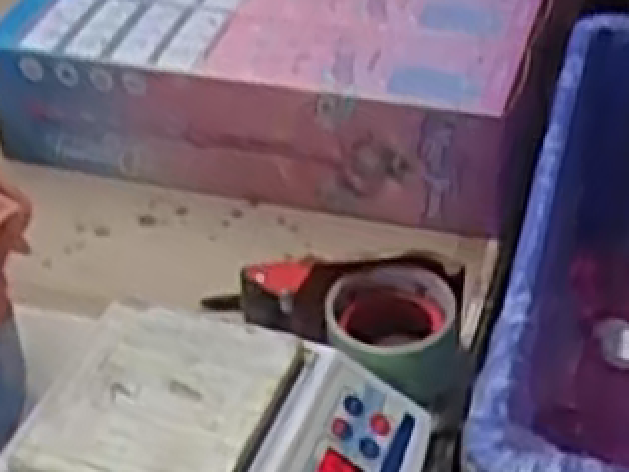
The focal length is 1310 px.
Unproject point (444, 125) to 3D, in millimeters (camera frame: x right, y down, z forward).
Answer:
(93, -79, 938)

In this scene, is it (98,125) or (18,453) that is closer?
(18,453)

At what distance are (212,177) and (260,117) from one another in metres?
0.085

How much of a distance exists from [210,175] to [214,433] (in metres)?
0.348

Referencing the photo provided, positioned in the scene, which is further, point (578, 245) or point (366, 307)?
point (578, 245)

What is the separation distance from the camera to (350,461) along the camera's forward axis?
77.6 cm

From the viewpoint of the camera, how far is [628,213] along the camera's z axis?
1.152 metres

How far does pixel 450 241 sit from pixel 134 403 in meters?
0.340

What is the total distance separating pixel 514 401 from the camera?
729 millimetres

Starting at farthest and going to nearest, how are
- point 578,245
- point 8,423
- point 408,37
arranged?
point 578,245 → point 408,37 → point 8,423

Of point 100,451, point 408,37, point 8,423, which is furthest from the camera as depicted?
point 408,37

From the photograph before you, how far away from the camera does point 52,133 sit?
107.1 cm

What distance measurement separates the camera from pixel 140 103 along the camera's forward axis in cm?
102.8

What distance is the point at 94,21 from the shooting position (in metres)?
1.067

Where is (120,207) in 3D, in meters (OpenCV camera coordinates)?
(-0.154, -0.023, 1.042)

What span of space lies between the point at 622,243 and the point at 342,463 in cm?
50.0

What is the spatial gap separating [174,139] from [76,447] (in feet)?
1.175

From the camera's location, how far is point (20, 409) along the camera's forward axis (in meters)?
0.843

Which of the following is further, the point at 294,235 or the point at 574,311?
the point at 574,311

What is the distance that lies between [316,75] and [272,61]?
0.047 meters

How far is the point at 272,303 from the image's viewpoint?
2.796ft

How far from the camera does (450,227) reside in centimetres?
100.9

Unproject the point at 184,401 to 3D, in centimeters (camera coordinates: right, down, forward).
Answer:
(-7.6, 9.6, 76.8)
